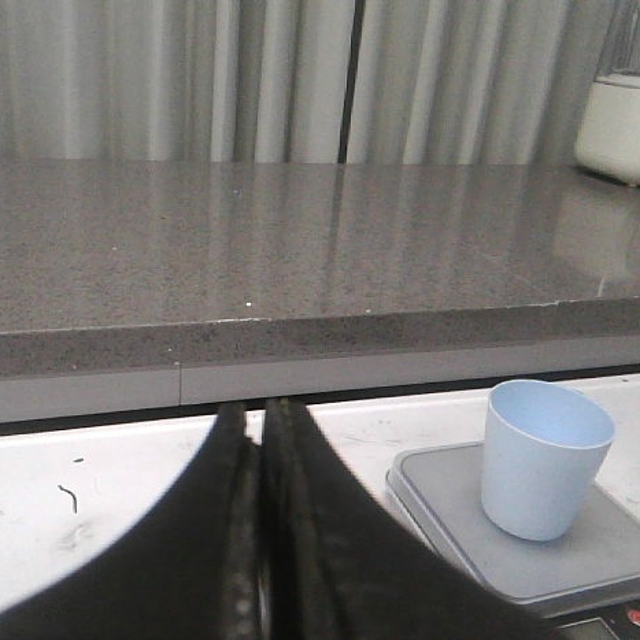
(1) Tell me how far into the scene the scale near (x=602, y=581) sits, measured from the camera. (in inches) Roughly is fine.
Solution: 16 inches
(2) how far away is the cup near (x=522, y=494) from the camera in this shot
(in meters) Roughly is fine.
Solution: 0.42 meters
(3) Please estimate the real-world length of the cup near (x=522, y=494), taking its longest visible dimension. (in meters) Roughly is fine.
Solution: 0.10 meters
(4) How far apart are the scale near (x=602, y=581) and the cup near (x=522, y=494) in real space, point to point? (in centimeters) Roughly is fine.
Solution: 7 centimeters
